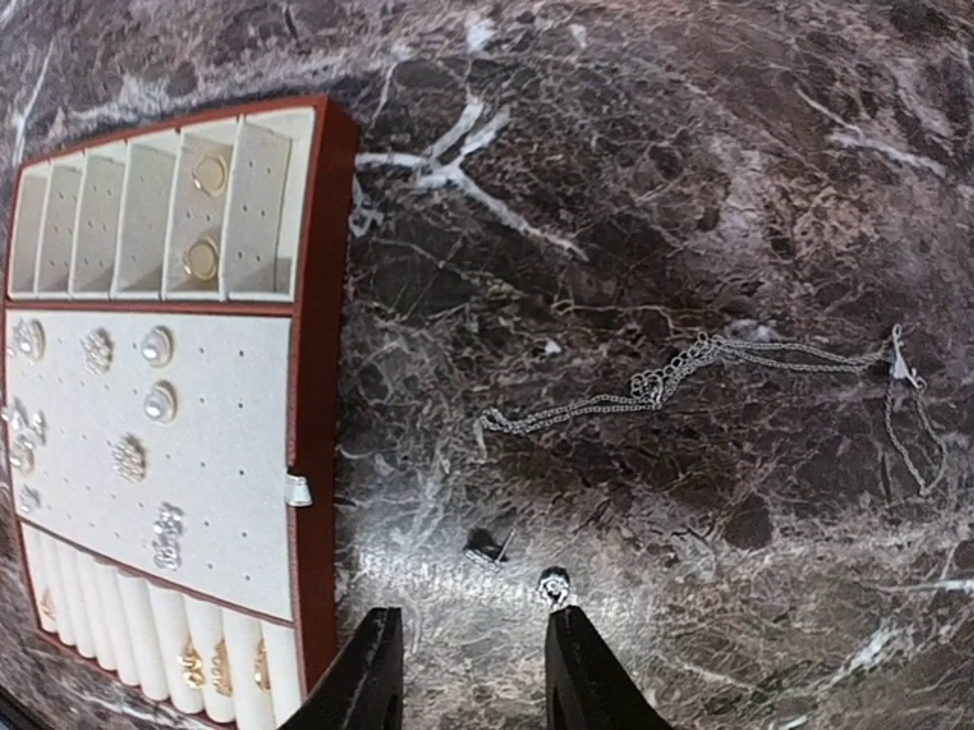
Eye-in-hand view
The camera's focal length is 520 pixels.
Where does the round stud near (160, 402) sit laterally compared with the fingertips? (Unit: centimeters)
Left by 9.3 cm.
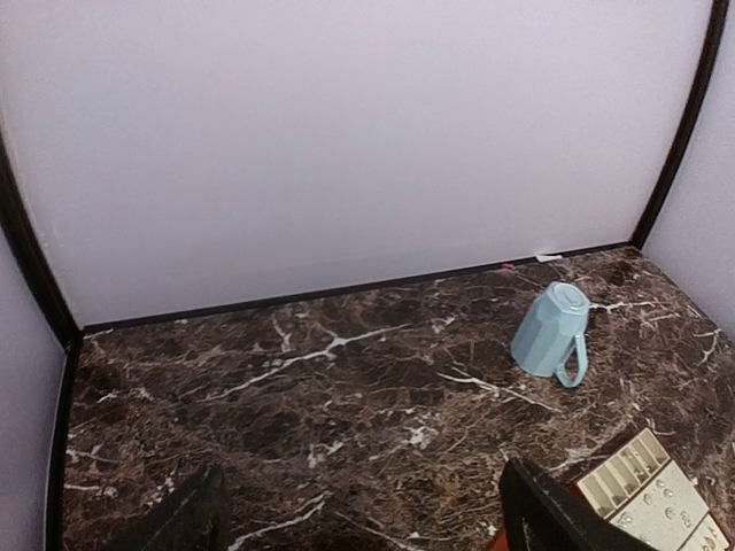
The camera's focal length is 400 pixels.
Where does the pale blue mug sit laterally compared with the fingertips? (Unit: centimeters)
Right by 22.7 cm.
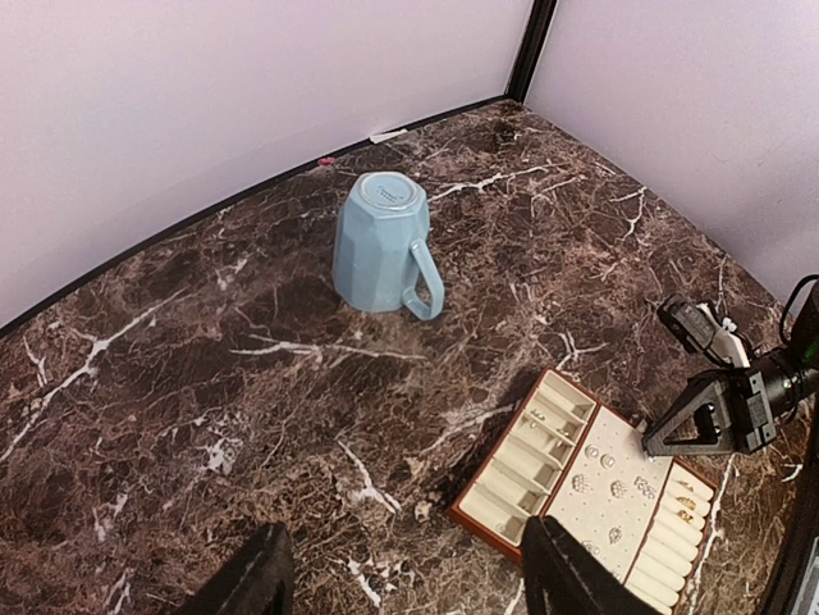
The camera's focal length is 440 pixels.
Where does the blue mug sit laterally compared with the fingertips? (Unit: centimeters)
Left by 1.7 cm.
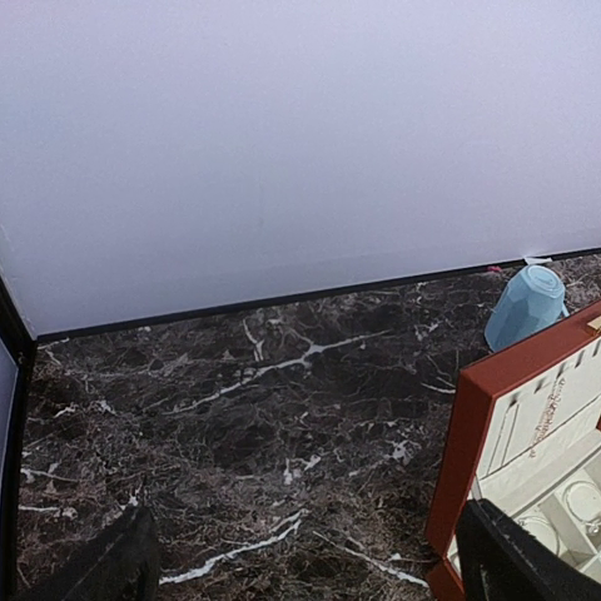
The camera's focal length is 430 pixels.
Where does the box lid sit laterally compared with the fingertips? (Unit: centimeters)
Right by 17.5 cm.
